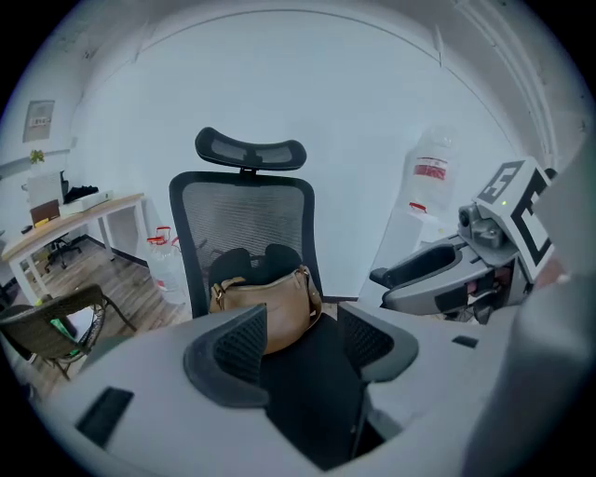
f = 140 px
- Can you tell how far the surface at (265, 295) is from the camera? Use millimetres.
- approx. 366 millimetres
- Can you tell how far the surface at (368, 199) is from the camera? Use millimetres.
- approx. 766 millimetres
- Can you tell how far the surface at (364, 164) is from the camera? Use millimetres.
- approx. 688 millimetres
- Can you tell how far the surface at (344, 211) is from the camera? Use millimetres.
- approx. 793 millimetres
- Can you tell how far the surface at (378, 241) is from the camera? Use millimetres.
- approx. 876 millimetres
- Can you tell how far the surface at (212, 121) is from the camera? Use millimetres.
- approx. 578 millimetres
